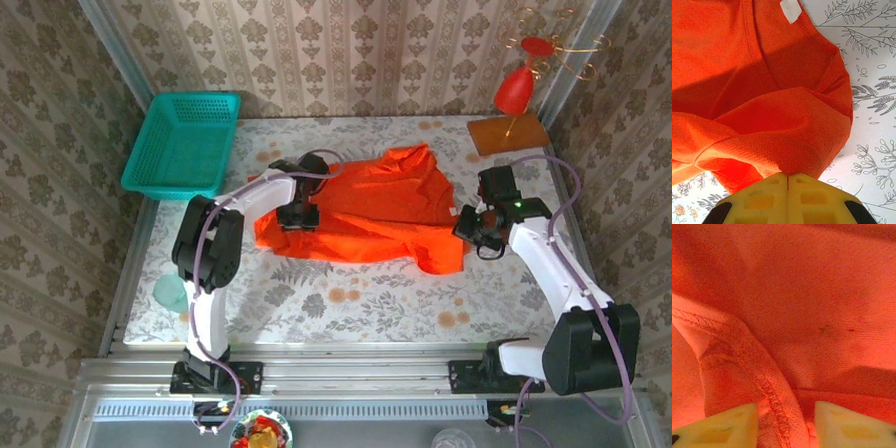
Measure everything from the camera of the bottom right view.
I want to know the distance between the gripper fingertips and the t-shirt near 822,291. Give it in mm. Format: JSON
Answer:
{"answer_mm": 59}
